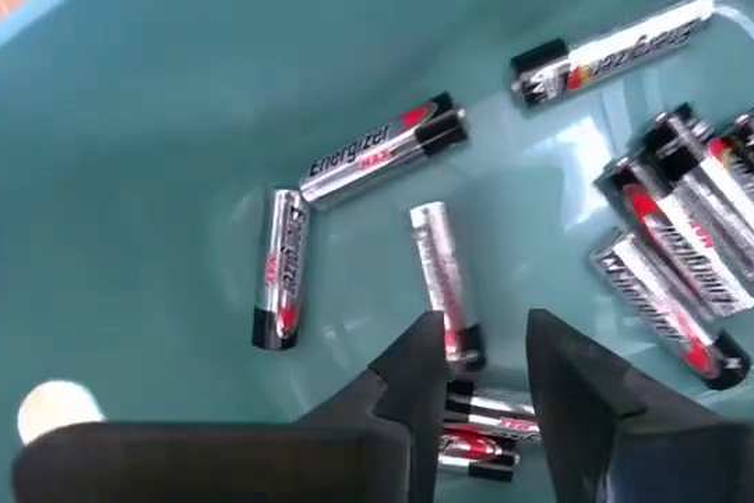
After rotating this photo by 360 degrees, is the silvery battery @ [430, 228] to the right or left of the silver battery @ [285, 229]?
right

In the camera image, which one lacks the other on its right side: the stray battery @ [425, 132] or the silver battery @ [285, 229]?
the stray battery

